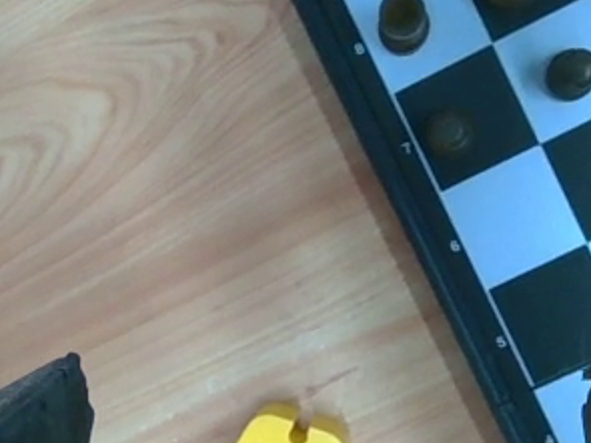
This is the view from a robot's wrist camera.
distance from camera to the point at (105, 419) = 32.2 centimeters
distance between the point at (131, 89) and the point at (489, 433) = 17.7 centimeters
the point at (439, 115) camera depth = 25.8 centimeters
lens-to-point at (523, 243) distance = 27.8 centimeters
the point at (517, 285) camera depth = 27.9 centimeters
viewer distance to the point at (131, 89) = 31.4 centimeters
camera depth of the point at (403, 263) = 30.4 centimeters
